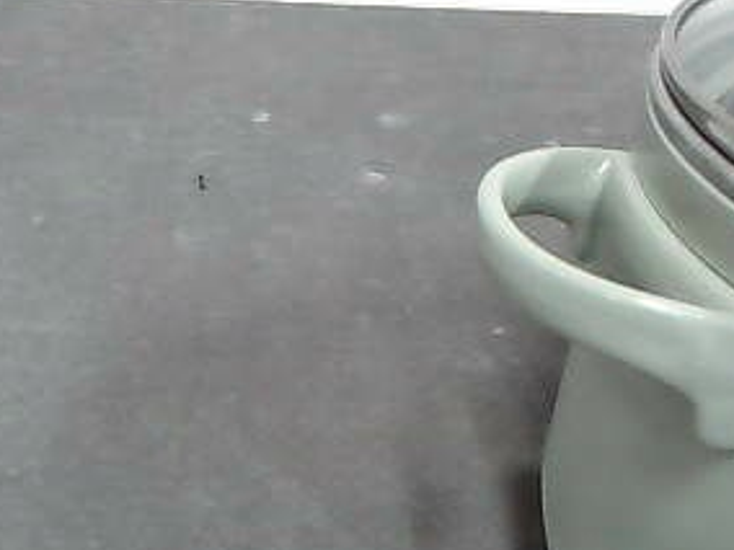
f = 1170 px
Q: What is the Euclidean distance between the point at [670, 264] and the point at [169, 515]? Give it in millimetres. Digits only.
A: 170
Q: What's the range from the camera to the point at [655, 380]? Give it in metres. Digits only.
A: 0.213
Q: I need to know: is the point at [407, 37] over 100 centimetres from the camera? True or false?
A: False.
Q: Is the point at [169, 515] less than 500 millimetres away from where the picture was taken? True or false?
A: True.
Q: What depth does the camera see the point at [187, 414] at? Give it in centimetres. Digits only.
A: 36.1
